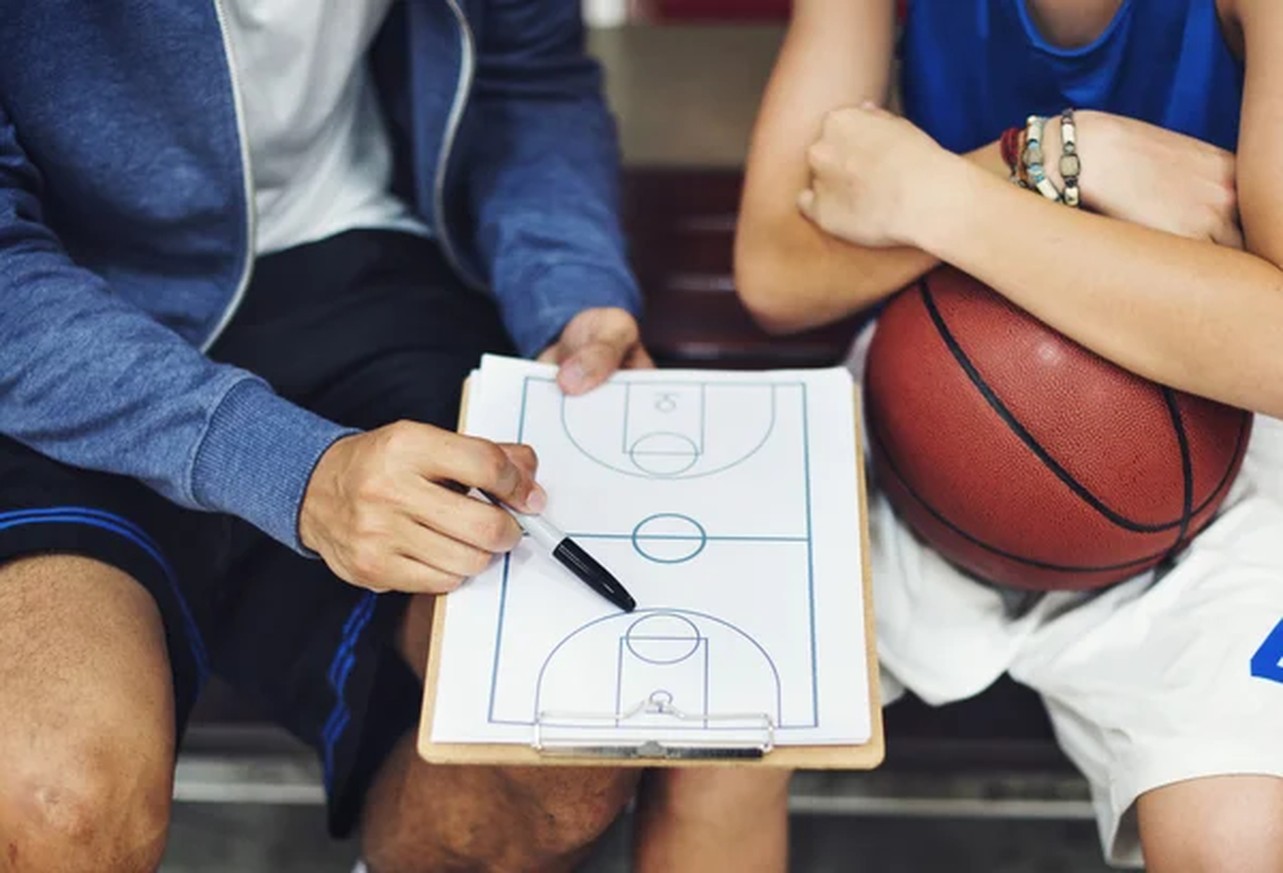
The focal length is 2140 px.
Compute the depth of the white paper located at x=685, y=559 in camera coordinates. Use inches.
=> approximately 46.7 in
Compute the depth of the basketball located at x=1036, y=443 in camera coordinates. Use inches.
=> approximately 46.9 in
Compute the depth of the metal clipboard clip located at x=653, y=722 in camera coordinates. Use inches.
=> approximately 43.3 in
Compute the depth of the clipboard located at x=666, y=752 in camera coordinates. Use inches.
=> approximately 42.8 in
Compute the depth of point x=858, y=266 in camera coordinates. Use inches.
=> approximately 50.6 in
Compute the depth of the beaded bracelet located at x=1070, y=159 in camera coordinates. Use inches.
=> approximately 47.9 in
